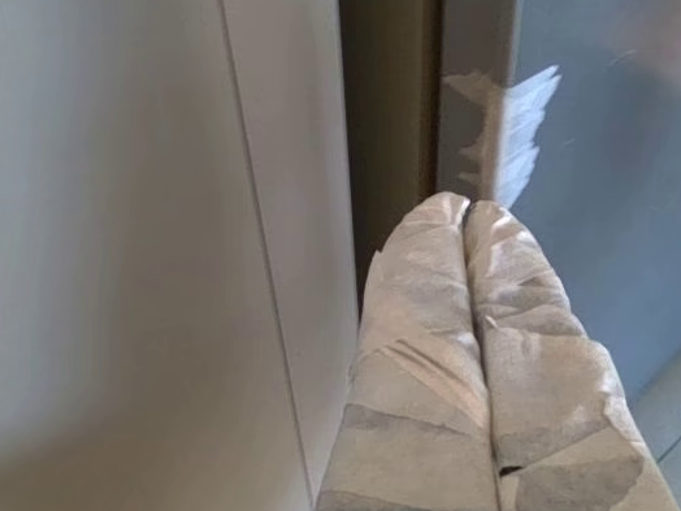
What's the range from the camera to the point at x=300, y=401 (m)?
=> About 0.621 meters.
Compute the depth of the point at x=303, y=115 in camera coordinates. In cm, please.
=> Close to 45.0 centimeters.
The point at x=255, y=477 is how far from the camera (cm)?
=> Somewhere near 64.0 centimeters.
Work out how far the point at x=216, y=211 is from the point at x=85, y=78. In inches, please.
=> Approximately 4.6 inches.
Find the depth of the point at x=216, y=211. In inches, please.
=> 17.4 inches or so.
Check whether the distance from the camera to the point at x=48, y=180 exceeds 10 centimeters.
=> Yes.
